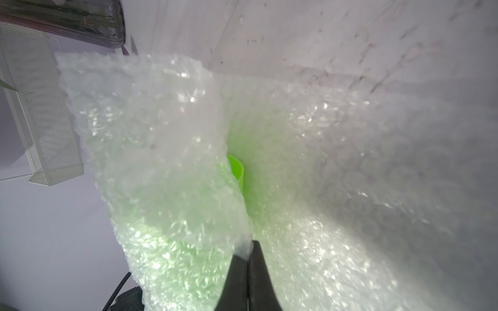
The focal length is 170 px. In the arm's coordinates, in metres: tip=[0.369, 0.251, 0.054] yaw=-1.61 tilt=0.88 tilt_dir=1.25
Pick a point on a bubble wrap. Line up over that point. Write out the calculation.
Bubble wrap: pixel (371, 176)
Going straight down, the gripper lands at: (290, 221)
Offset right in the image ≈ 0.041 m
Offset up in the image ≈ 0.044 m
Image right, in the arm's axes = (cos(yaw), sin(yaw)) = (cos(-1.61), sin(-1.61)) = (-0.039, -0.999)
Image up, in the arm's axes = (-sin(yaw), cos(yaw)) = (0.999, -0.039)
Move = offset right · image right + offset up · image up = 0.041 · (-0.039, -0.999) + 0.044 · (0.999, -0.039) = (0.042, -0.043) m
Goal = tip + move = (0.369, 0.251) + (0.042, -0.043) = (0.411, 0.208) m
Length of the move = √(0.042² + (-0.043)²) = 0.060 m
Already lined up (within 0.02 m)? 0.060 ≥ 0.02, so no
